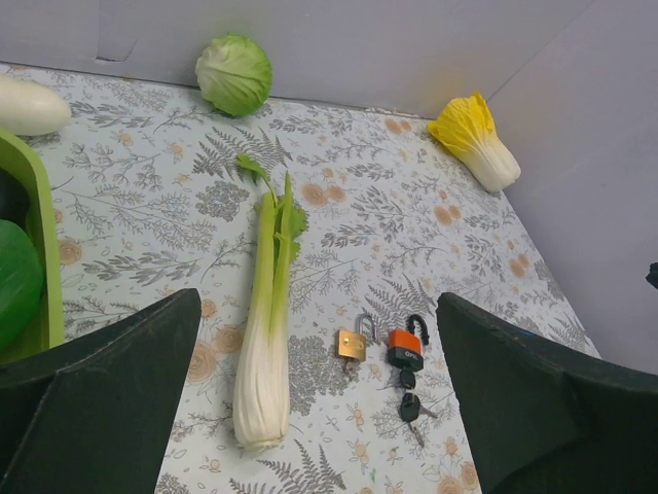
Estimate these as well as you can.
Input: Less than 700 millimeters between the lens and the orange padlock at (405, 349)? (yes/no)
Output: yes
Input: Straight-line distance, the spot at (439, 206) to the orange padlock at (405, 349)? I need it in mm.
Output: I'd say 321 millimeters.
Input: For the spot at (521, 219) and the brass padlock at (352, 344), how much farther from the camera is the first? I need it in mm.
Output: About 391 millimeters further away.
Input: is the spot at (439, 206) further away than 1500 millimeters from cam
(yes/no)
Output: no
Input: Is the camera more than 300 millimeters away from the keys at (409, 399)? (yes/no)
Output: yes
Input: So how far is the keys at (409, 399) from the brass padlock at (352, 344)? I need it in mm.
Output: My estimate is 96 millimeters.
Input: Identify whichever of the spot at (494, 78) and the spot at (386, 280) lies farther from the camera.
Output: Probably the spot at (494, 78).
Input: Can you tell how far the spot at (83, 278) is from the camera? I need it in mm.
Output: It's about 373 millimeters away.
